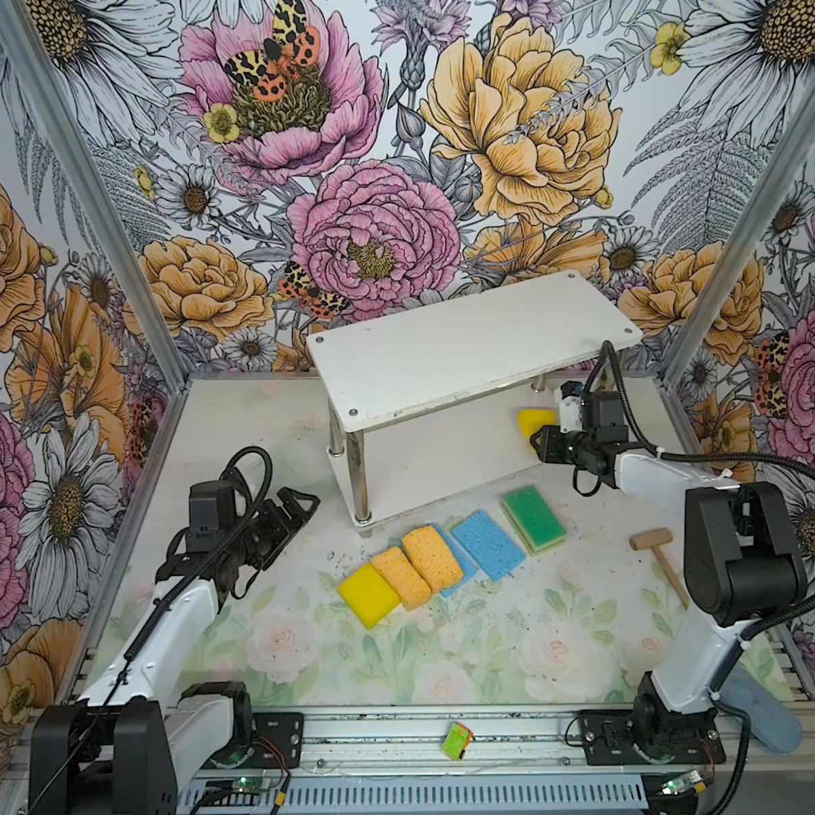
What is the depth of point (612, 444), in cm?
75.5
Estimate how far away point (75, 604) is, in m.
0.89
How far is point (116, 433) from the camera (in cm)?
103.5
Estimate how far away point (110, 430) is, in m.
0.99
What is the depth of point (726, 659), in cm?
57.0
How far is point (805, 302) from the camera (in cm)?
87.4
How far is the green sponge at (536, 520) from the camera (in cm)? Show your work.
Physical size ≈ 12.4 cm
Edge pixels: (518, 490), (553, 549)
Size in pixels = √((553 − 518)² + (549 − 490)²) = 69 px
Focal length ≈ 520 px
Distance from the camera = focal length × physical size / size in pixels = 520 × 12.4 / 69 = 93.4 cm
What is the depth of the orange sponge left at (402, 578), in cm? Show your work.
Physical size ≈ 11.5 cm
Edge pixels: (382, 551), (421, 606)
Size in pixels = √((421 − 382)² + (606 − 551)²) = 67 px
Distance from the camera = focal length × physical size / size in pixels = 520 × 11.5 / 67 = 89.3 cm
